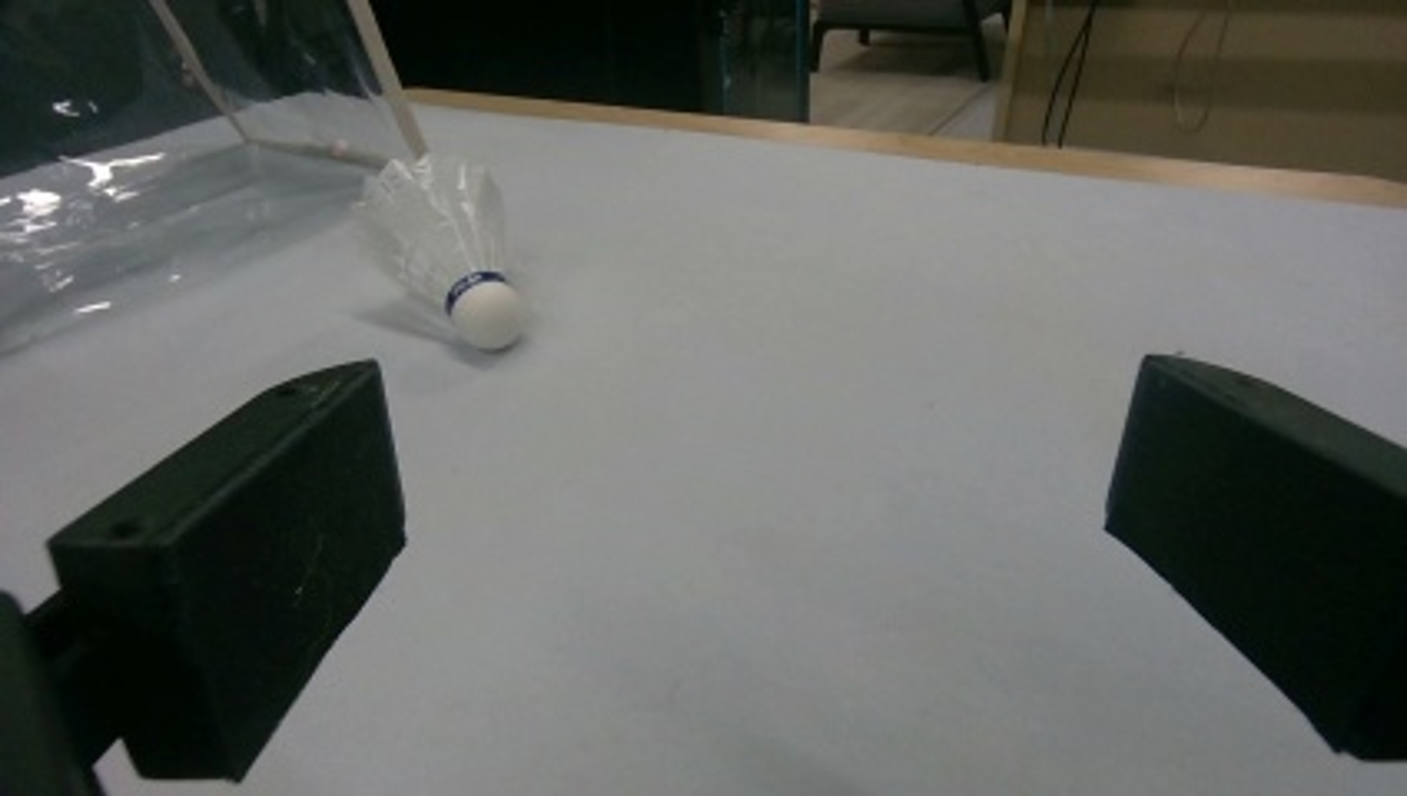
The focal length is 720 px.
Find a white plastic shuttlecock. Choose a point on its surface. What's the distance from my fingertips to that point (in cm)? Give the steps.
Where the fingertips would meet: pixel (758, 453), depth ≈ 11.2 cm
White plastic shuttlecock: pixel (433, 200), depth ≈ 27.7 cm
Ahead = object depth − fingertip depth = 27.7 − 11.2 = 16.5 cm
Right of the fingertips ≈ -11.2 cm
Down from the fingertips ≈ -8.5 cm
Total distance = √(ahead² + right² + down²) = √(16.5² + (-11.2)² + (-8.5)²) = 21.7 cm
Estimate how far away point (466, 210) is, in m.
0.280
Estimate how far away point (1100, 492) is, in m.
0.189
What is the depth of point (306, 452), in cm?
7.2
